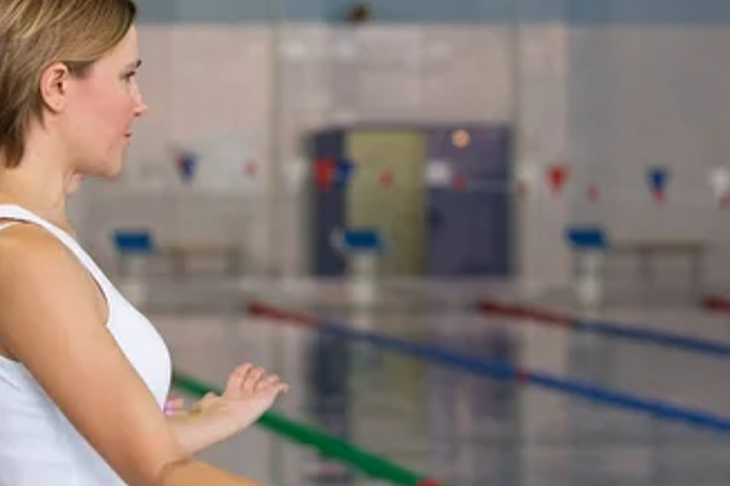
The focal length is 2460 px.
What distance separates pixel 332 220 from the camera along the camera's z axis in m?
22.3

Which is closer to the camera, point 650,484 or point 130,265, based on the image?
point 650,484

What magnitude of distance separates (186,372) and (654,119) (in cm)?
1033

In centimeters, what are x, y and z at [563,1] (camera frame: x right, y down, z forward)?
(185, -225, 2295)

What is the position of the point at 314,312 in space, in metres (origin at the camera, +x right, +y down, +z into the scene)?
(-0.42, 0.57, 20.26)

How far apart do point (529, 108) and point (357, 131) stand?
1668mm

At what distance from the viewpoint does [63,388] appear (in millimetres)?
2049

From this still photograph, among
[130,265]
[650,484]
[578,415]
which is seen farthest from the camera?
[130,265]

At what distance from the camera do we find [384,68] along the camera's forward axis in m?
23.2

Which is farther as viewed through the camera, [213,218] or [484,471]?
[213,218]

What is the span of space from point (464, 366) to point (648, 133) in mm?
8982

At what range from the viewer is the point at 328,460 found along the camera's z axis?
9906 mm

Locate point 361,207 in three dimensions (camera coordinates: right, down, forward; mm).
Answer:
(-31, -327, 22441)

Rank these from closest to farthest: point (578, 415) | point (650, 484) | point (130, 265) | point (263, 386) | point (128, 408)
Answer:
1. point (128, 408)
2. point (263, 386)
3. point (650, 484)
4. point (578, 415)
5. point (130, 265)

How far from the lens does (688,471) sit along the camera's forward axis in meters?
9.40

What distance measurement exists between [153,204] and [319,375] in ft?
25.4

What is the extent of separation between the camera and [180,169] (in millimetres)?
22015

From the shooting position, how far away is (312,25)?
22.9 m

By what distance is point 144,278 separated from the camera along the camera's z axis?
21646 mm

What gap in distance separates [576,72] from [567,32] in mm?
411

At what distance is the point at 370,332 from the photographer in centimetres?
1768

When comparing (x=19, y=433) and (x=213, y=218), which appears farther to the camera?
(x=213, y=218)

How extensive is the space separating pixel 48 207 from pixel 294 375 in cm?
1189
